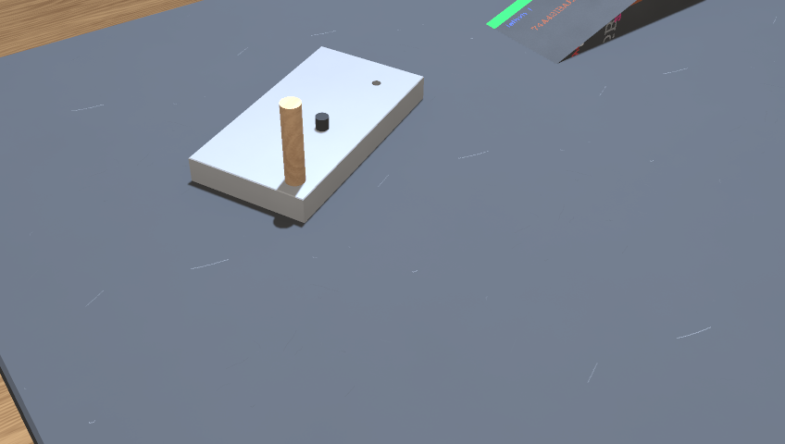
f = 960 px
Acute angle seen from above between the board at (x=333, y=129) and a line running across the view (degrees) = 62
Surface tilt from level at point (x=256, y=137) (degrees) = 0
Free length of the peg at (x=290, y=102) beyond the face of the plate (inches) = 2
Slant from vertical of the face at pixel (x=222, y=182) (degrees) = 0
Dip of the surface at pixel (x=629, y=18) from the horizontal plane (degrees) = 90
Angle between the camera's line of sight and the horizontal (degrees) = 41
